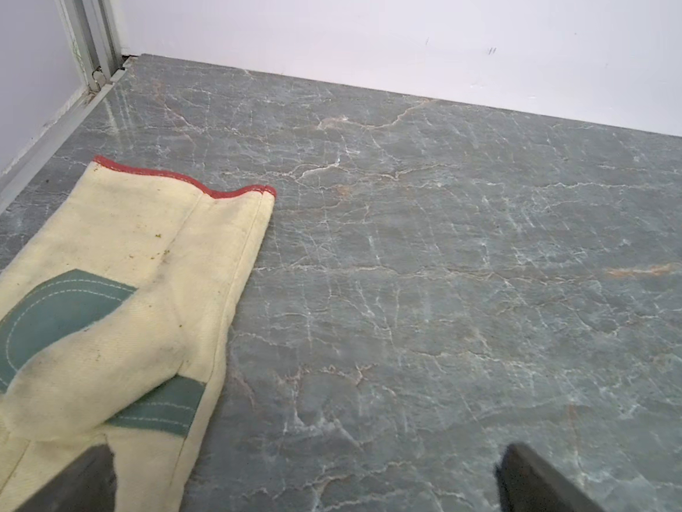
### Tell me the sideways distance I'd have to cover to line up with the glove at (83, 357). Round it. Use a full sentence.
The TCP must translate sideways to align with the glove at (83, 357), by 9 centimetres left.

### How far forward is the glove at (83, 357), measured from the fingertips along where the gripper points? Round it. Use a full sentence.
The glove at (83, 357) lies ahead of the gripper tips, along the gripper axis, by 7 centimetres.

